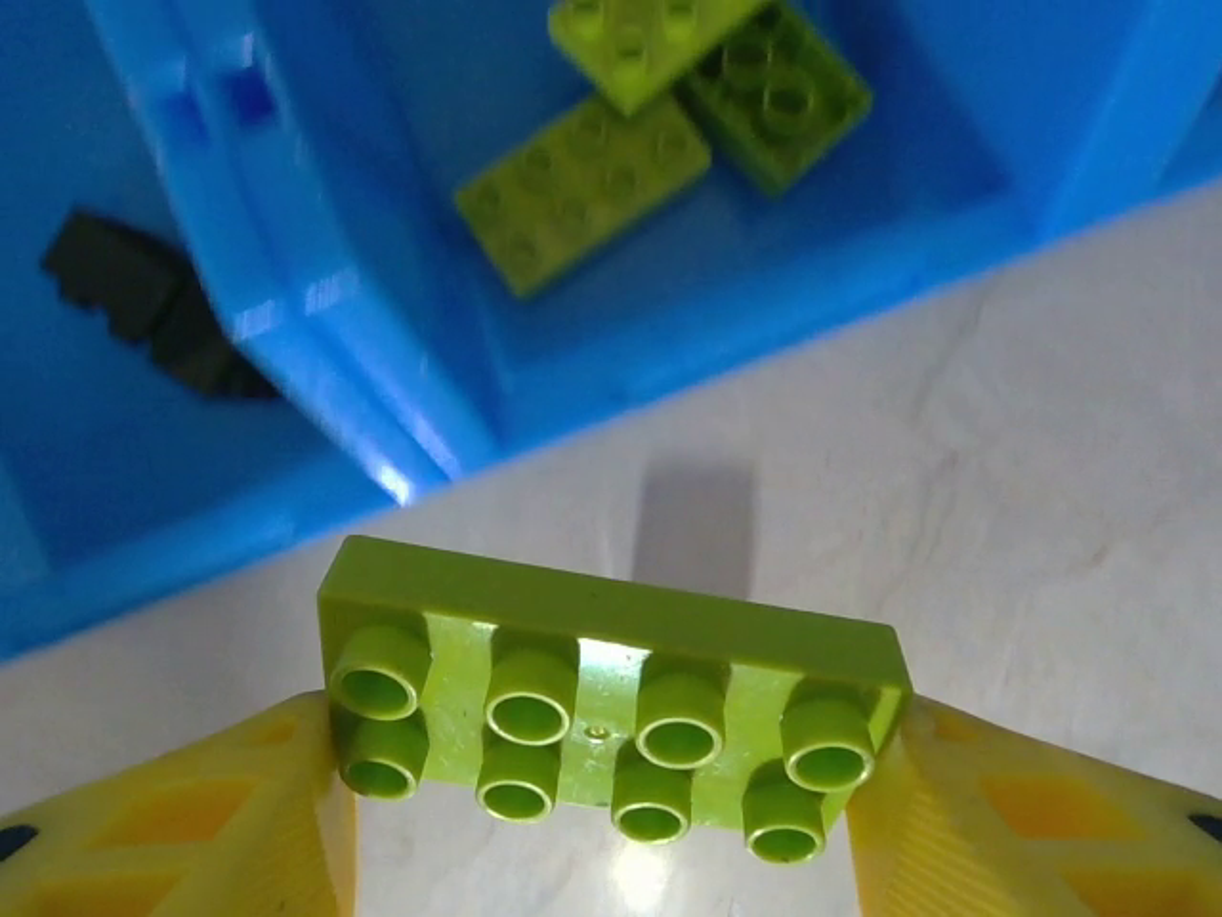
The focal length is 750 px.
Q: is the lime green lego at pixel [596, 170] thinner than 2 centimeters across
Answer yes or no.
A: no
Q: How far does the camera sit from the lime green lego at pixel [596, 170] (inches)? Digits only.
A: 7.8
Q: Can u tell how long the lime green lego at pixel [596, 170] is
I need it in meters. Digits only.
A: 0.064
